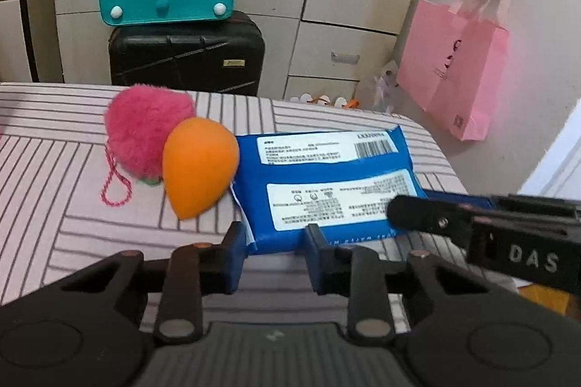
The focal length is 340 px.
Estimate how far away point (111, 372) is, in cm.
4.4
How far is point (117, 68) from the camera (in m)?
0.663
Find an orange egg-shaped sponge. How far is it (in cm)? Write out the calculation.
Pixel: (201, 154)
Opposite edges: (200, 117), (200, 213)
Apparent size = 213 - 117 = 96 px
Physical size: about 5.0 cm
Distance = focal length * physical size / apparent size = 340 * 5.0 / 96 = 17.7 cm
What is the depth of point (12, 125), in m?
0.197
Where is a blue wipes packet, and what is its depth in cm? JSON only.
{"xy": [338, 181], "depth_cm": 19.3}
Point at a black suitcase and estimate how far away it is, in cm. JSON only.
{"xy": [214, 55], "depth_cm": 70.2}
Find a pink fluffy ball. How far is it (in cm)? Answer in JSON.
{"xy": [141, 116], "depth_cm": 18.0}
